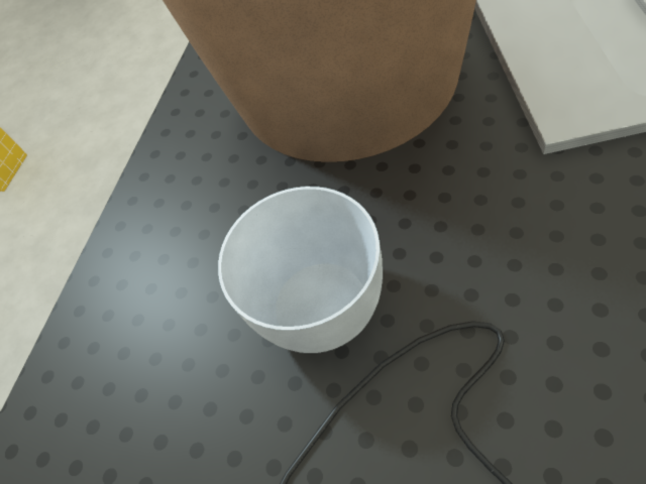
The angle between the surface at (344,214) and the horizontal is 87 degrees.
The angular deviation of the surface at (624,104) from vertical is 90 degrees.
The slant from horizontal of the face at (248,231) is 88 degrees.
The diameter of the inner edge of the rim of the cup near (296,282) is 8.2 cm.
